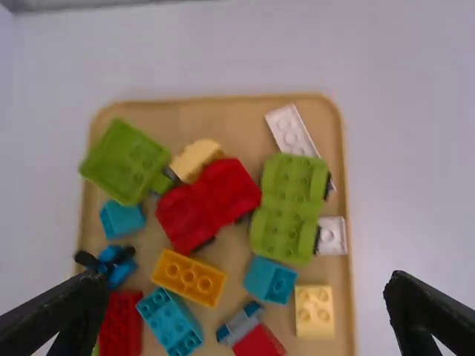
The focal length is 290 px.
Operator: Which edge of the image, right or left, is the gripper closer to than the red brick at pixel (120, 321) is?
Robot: right
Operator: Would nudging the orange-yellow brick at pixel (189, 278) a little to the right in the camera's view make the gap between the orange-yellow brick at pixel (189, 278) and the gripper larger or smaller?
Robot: smaller
